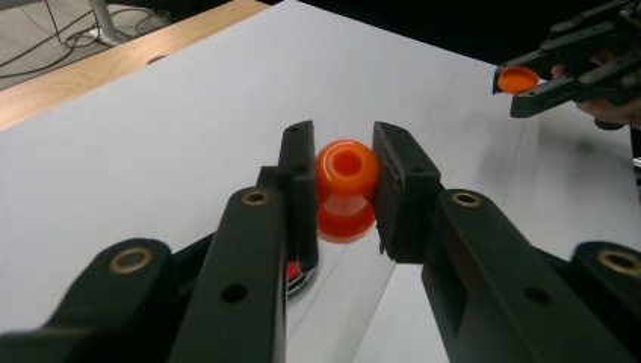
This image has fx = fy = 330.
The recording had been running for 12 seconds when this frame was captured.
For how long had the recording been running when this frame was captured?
12 seconds

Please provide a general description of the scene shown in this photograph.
A pair of dark gripper jaws holds a glossy orange object above a table with a white surface and a wooden edge. Another dark gripper, with an orange item of its own, is visible on the right. Cables lie on the floor beyond the table.

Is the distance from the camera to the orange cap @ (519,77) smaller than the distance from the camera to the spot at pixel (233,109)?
yes

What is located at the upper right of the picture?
It is a dark gripper with an orange item between its jaws.

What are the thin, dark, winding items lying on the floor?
Cables

